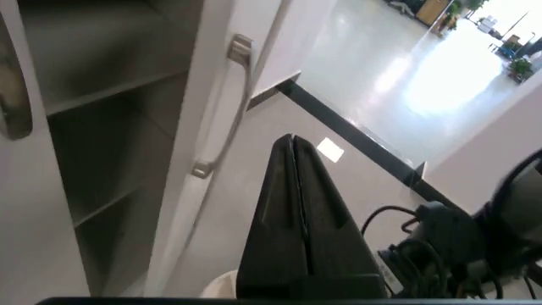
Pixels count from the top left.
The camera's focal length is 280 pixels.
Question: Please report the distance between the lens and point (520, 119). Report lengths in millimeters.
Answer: Roughly 1053 mm from the viewpoint.

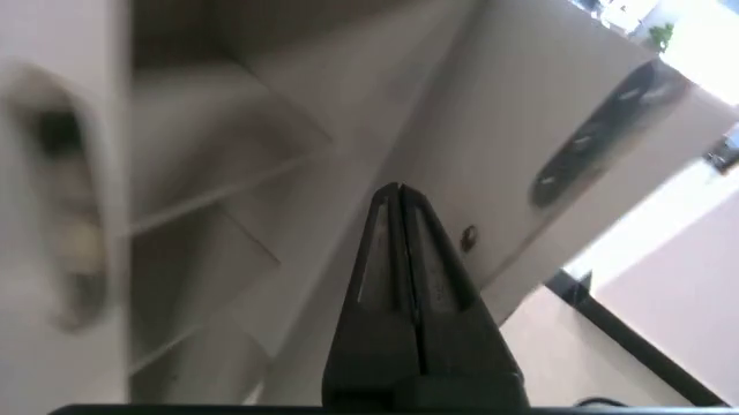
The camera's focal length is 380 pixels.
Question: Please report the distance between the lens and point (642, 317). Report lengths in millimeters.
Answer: Roughly 1229 mm from the viewpoint.

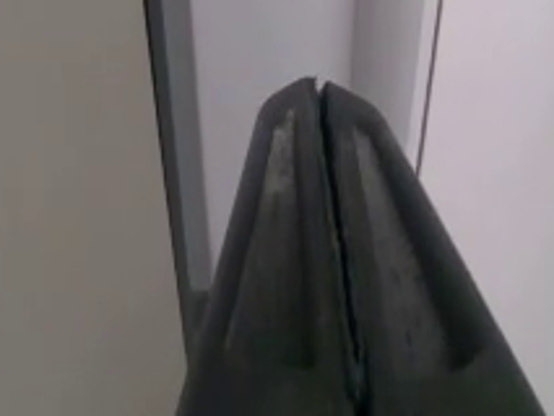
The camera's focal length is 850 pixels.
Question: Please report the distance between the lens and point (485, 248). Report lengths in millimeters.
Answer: Roughly 789 mm from the viewpoint.

